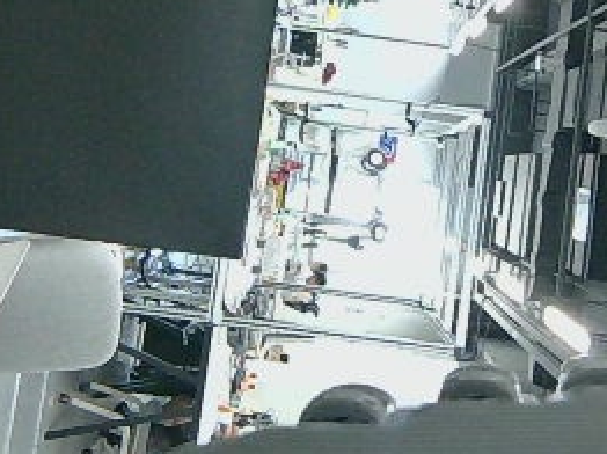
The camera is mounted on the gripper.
whether the surface at (42,167) is farther from the viewer than the surface at (480,374)
Reply YES or NO.
=> YES
What is the distance between the camera and the surface at (56,26) in centimeters? A rough figure will do.
=> 75 centimetres or so.
Which is at a greater distance from the camera, the surface at (151,8) or the surface at (91,283)?
=> The surface at (91,283) is the farther one.
What depth would a depth sensor at the camera report for the surface at (450,448) in centimeters? A rough figure will do.
=> Maybe 11 centimetres.
Tell me how far into the scene the surface at (133,28) sits, measured from the camera. Give it in centimeters. A rough figure will do.
=> The camera is 74 centimetres from the surface at (133,28).
